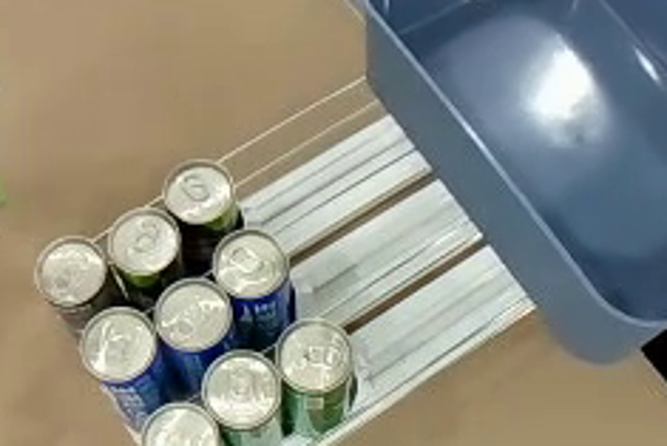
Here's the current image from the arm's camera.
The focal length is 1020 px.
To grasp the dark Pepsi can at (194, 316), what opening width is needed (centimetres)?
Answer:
4.7 centimeters
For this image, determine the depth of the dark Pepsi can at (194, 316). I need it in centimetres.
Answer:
65.9 centimeters
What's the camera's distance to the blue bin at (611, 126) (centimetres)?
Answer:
68.6 centimeters
